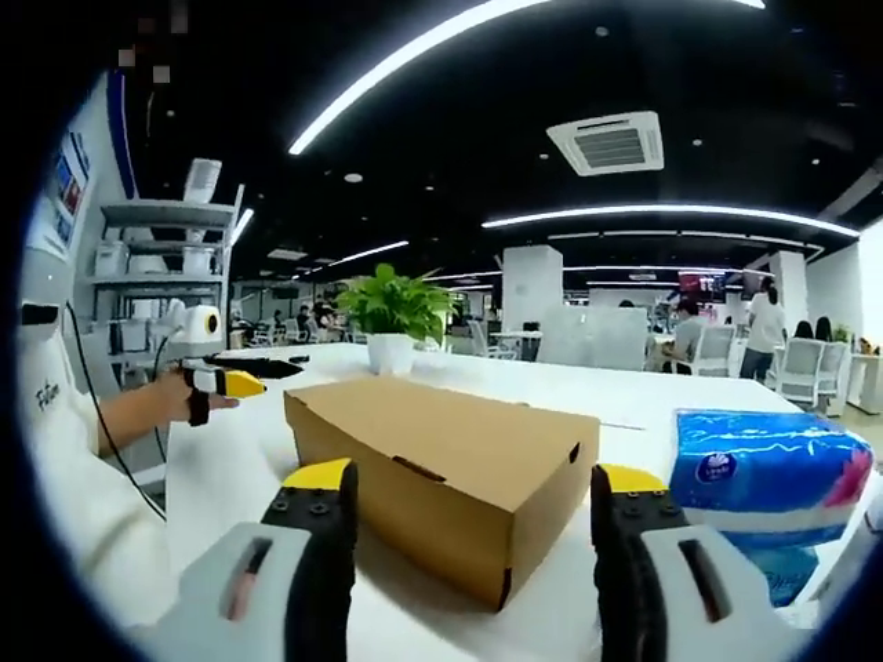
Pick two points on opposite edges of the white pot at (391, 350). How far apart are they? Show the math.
Physical span ≈ 13.8 cm
Edge pixels: (369, 354), (413, 354)
Span in pixels = 413 - 369 = 44 px
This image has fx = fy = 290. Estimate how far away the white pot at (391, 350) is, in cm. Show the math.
Depth = focal length × physical span / span in pixels = 290 × 13.8 / 44 = 91.0 cm
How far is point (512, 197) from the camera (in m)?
3.57
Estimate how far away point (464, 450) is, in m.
0.17
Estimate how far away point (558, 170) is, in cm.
276.5
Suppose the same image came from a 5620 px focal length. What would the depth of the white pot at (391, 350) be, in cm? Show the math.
Depth = focal length × physical span / span in pixels = 5620 × 13.8 / 44 = 1762.6 cm
